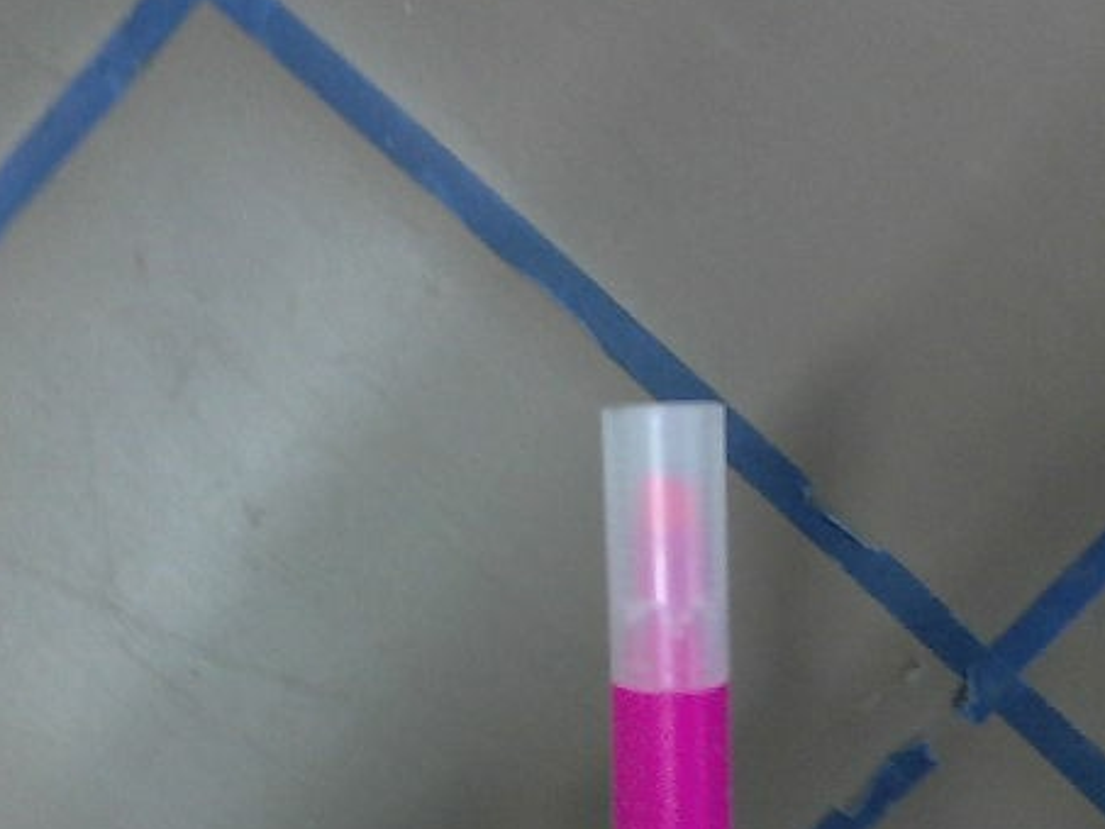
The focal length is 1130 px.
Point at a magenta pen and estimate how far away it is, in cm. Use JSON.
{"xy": [667, 571], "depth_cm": 15.0}
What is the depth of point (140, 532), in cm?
24.8
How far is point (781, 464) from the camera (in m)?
0.244
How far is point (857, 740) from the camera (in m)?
0.253
